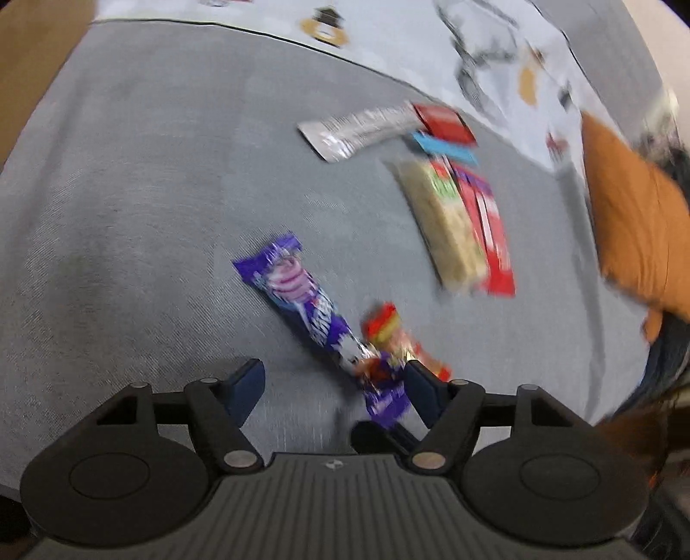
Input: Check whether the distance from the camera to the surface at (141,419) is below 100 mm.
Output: Yes
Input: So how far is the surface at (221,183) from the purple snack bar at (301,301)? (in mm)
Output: 92 mm
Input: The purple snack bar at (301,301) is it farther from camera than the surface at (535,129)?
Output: No
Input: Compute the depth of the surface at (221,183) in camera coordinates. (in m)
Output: 0.184 m
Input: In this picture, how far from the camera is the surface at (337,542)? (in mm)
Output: 38 mm
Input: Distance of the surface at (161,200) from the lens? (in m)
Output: 0.163 m
